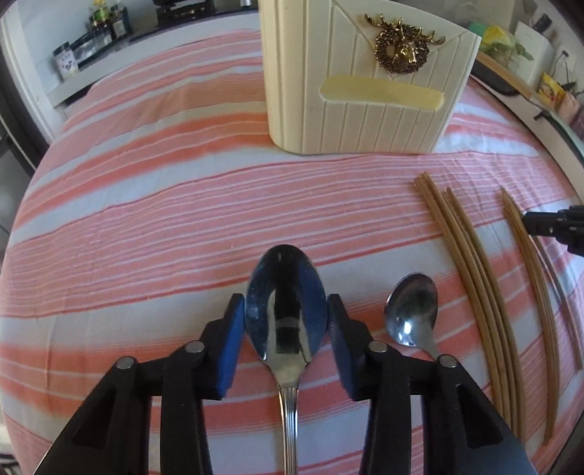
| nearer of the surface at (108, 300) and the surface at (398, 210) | surface at (108, 300) |
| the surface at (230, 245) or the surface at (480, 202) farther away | surface at (480, 202) |
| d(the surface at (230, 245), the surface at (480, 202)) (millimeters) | 206 |
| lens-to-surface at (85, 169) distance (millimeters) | 176 |
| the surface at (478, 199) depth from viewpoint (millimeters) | 164 |
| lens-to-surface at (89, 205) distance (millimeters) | 154 |
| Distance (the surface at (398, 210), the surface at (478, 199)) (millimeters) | 93 |
